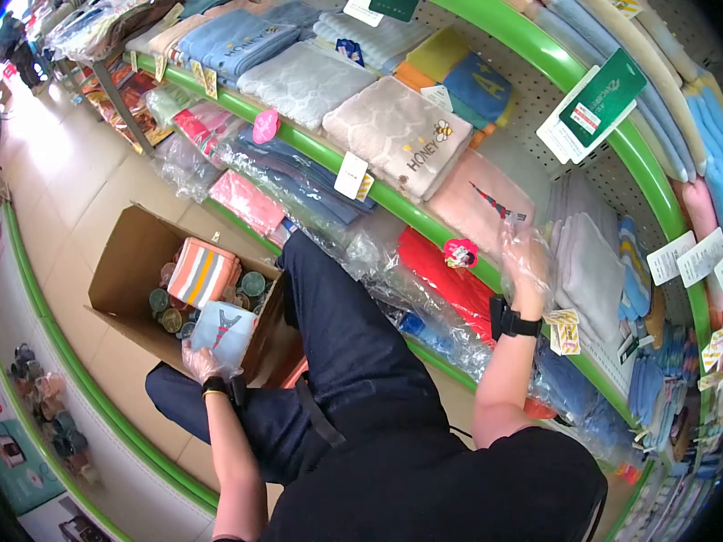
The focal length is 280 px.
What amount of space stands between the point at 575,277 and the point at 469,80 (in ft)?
1.146

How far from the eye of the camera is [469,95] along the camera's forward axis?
347 mm

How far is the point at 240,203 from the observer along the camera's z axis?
84.1 cm

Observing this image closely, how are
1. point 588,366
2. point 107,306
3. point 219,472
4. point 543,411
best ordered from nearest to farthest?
point 219,472
point 588,366
point 107,306
point 543,411

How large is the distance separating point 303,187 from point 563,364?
87.0cm

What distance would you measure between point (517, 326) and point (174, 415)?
0.659m

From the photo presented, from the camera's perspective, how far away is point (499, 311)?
0.386 metres

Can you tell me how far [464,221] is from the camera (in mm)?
393

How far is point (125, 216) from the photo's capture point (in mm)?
546

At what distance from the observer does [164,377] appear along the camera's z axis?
491mm

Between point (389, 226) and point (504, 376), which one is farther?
point (389, 226)

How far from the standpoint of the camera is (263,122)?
0.389m

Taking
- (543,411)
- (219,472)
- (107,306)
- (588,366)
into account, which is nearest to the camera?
(219,472)

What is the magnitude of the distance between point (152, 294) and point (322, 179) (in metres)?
0.762

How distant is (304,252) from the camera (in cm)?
59.3

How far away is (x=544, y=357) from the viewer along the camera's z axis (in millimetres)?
622

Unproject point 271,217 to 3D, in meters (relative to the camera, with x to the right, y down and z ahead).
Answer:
(-0.283, -0.169, 0.837)

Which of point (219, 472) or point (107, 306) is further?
point (107, 306)

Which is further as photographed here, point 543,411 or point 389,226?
point 543,411

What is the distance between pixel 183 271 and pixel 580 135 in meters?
0.902

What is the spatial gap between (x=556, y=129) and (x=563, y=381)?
0.817 meters

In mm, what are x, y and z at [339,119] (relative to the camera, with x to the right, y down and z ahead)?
(-30, -212, 349)

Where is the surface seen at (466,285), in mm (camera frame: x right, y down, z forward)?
(249, 34, 631)
